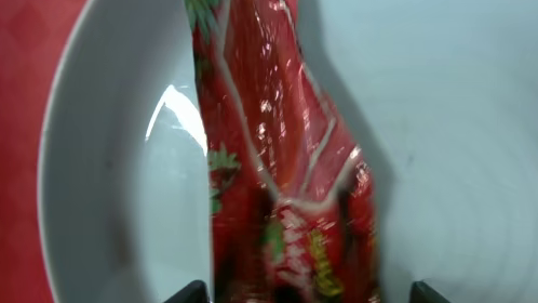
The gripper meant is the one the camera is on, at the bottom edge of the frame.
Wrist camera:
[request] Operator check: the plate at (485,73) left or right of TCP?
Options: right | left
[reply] right
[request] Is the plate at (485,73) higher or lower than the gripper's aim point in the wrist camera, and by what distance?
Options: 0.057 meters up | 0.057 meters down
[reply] 0.057 meters up
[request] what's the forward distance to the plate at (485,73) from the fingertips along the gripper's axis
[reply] 0.013 meters
